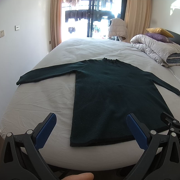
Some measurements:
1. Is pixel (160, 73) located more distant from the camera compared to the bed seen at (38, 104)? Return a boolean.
true
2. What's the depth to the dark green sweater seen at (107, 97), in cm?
34.8
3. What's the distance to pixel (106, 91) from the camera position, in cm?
37.1
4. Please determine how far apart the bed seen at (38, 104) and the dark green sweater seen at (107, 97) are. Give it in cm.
29.3
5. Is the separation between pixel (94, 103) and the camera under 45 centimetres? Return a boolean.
true
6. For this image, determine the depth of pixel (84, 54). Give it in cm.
70.2
